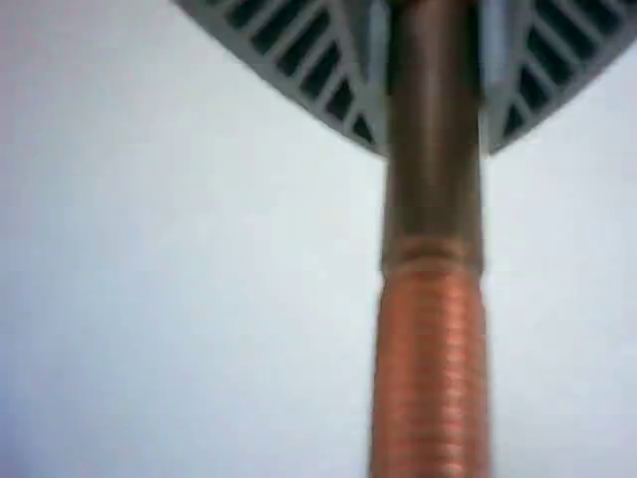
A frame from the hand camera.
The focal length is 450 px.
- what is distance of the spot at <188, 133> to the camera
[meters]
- 0.162 meters
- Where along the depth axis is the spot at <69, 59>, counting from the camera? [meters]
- 0.152 meters
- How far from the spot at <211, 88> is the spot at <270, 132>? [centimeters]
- 2.5 centimeters
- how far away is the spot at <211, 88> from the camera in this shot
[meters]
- 0.154 meters
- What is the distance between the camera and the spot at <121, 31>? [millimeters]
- 147 millimeters
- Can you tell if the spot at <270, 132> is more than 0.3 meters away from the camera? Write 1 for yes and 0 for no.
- 0
